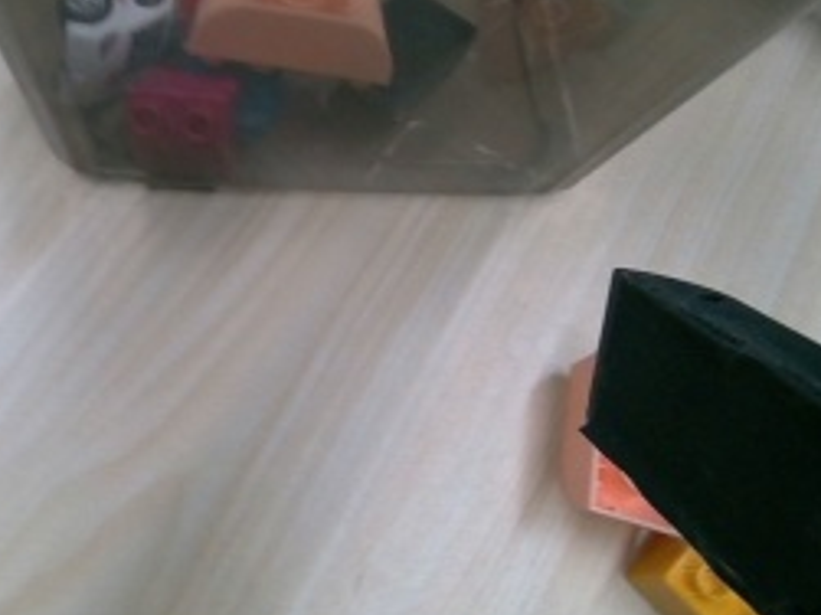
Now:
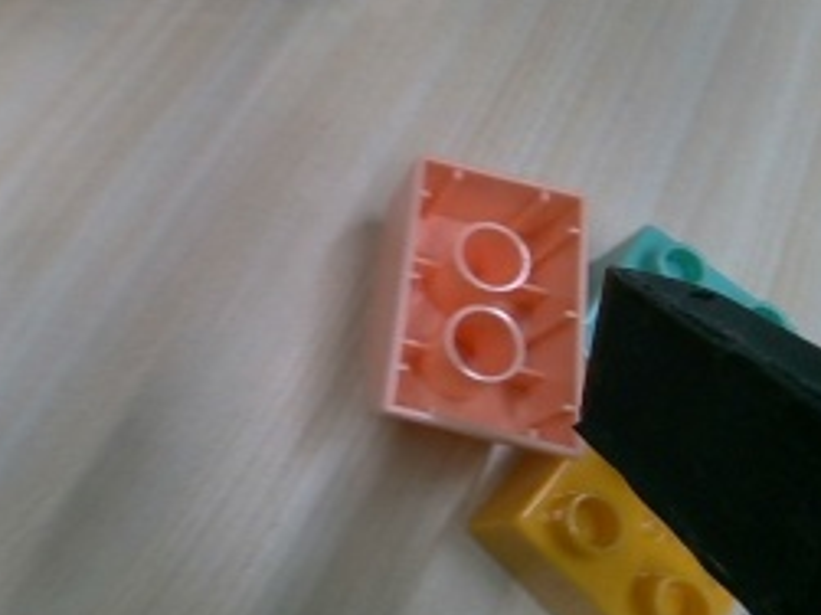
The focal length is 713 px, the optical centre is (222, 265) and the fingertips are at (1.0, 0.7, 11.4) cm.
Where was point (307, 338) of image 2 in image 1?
[521, 451]
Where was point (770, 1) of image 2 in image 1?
out of view
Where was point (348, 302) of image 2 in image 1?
[545, 428]
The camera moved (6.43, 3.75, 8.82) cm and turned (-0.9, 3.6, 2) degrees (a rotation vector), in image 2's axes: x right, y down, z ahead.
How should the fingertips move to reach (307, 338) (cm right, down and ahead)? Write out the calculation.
Same point in image 1: (521, 451)
Lens distortion: small
Corrected for the turn = (521, 451) rotated by (0.9, -3.6, -2) degrees = (474, 425)
Disparity in x = 474 − 307 = 167 px
Pixels from centre = 474 − 222 = 252 px
Depth = (focal length × move right − pixels from centre × move ahead) ÷ disparity = (713 × 6.43 − 252 × 8.82) ÷ 167 = (4584.59 − 2222.64) ÷ 167 = 2361.95 ÷ 167 = 14.1 cm
Right of the camera = (x − centre x) × depth ÷ focal length = (307 − 222) × 14.1 ÷ 713 = 1.7 cm
Down from the camera = (y − centre y) × depth ÷ focal length = (338 − 265) × 14.1 ÷ 713 = 1.4 cm
From the fingertips = (right, down, depth) − fingertips = (1.7, 1.4, 14.1) − (1.0, 0.7, 11.4) = (0.7, 0.7, 2.7) cm
Between the fingers? no
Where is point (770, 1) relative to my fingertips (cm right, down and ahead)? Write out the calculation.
Same point in image 1: out of view, so can't triangulate
Estimated depth ≈ 18.4 cm
Right of the camera ≈ 14.3 cm
Down from the camera ≈ -6.9 cm
From the fingertips = (right, down, depth) − fingertips = (14.3, -6.9, 18.4) − (1.0, 0.7, 11.4) = (13.3, -7.6, 7.0) cm
Between the fingers? no
